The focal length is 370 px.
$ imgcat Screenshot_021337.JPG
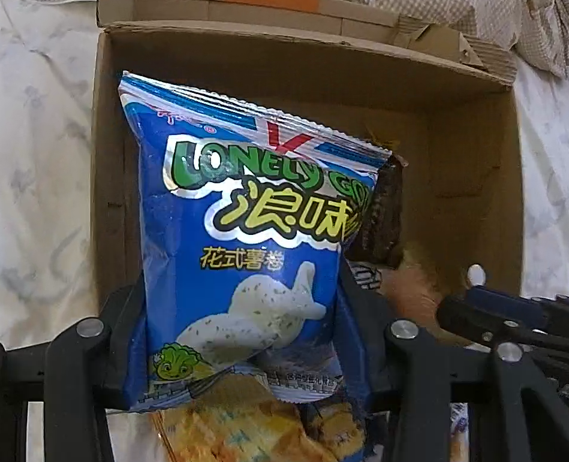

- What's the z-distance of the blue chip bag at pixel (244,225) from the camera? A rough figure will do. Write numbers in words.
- eighty-nine millimetres
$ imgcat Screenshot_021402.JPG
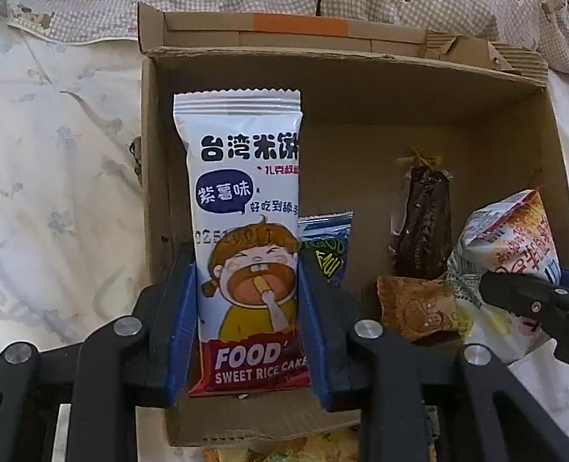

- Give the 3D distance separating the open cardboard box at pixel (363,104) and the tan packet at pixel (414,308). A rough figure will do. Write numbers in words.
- one hundred fifty millimetres
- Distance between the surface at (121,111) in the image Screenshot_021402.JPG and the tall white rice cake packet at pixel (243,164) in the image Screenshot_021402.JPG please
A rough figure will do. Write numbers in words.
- two hundred seventy-nine millimetres
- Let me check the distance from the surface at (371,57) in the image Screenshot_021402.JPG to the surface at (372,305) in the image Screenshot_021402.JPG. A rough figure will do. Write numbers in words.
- one hundred seventy-six millimetres
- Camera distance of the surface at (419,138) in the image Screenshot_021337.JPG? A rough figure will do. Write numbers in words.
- three hundred sixteen millimetres
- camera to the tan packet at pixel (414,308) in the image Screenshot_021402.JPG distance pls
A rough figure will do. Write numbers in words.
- two hundred fifty-seven millimetres
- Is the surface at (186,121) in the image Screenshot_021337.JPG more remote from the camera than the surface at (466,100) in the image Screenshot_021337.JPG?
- no
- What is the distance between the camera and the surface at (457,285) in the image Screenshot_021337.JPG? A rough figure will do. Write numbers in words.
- three hundred seven millimetres
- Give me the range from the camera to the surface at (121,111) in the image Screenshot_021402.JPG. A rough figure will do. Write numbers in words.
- three hundred twenty-seven millimetres
